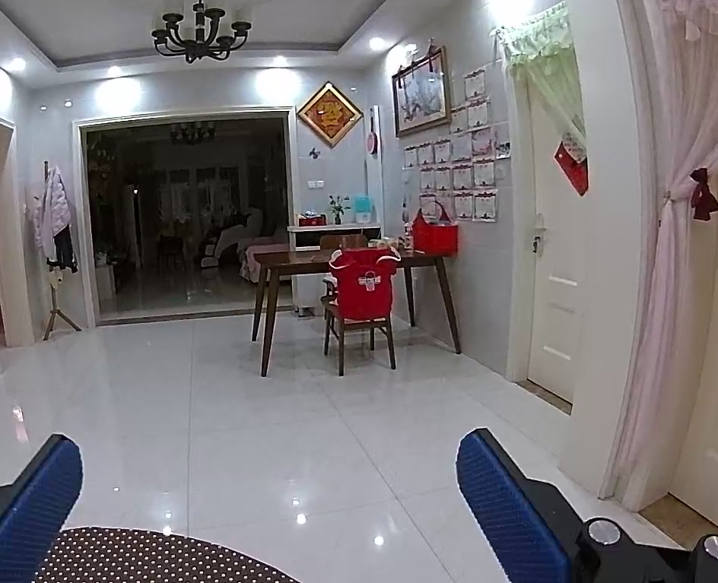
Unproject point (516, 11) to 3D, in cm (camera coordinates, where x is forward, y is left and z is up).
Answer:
(237.4, -102.6, 166.2)

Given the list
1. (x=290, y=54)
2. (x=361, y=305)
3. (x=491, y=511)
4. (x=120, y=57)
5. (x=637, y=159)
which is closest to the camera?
(x=491, y=511)

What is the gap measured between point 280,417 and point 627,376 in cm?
173.2

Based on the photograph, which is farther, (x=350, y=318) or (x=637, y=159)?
(x=350, y=318)

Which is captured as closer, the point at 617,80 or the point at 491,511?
the point at 491,511

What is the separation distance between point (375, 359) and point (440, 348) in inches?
22.52

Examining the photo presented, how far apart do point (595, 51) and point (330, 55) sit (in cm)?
335.5

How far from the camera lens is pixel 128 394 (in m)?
2.65

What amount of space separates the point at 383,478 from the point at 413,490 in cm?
14.7

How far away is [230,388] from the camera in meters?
2.81

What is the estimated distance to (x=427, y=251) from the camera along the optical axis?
11.426 ft

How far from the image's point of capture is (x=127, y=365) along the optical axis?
124.66 inches

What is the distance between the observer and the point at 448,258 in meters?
3.60

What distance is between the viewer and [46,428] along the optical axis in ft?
6.84

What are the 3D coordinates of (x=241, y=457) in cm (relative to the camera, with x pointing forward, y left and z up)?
(199.7, 51.5, -75.9)

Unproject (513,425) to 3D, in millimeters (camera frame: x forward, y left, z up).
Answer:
(2319, -830, -683)

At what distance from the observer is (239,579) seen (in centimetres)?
42.8

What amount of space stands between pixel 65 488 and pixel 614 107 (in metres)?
1.83

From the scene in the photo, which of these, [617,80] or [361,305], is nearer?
[617,80]

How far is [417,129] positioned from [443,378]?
2076mm

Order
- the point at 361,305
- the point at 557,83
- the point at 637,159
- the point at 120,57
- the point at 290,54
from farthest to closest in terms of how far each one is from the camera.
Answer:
1. the point at 290,54
2. the point at 120,57
3. the point at 361,305
4. the point at 557,83
5. the point at 637,159

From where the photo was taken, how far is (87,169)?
13.434 ft

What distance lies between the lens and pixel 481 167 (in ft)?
10.06
